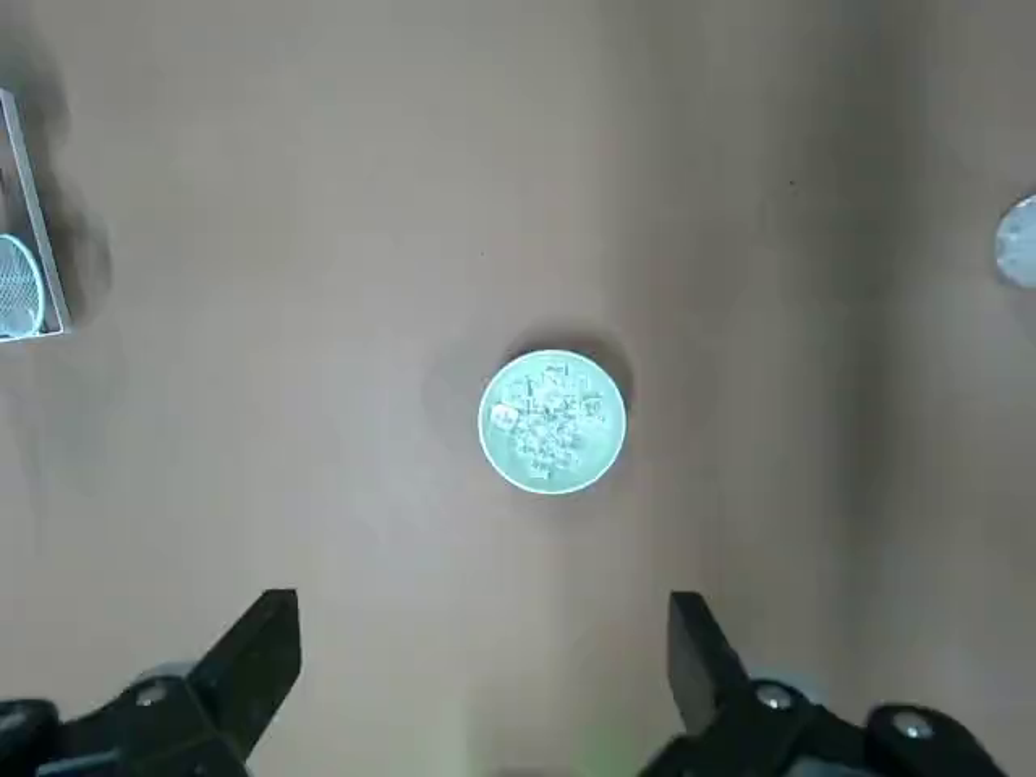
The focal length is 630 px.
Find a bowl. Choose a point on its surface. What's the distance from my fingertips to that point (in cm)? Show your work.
Where the fingertips would meet: at (487, 601), depth: about 15.6 cm
Bowl: at (602, 460), depth: about 59.6 cm
Ahead = object depth - fingertip depth = 59.6 - 15.6 = 44.0 cm
Right of the fingertips: about 8.6 cm
Down from the fingertips: about 0.9 cm
Total distance = sqrt(ahead^2 + right^2 + down^2) = sqrt(44.0^2 + 8.6^2 + 0.9^2) = 44.8 cm
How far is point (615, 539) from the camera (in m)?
0.647
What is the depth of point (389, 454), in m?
0.639
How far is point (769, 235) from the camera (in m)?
0.598
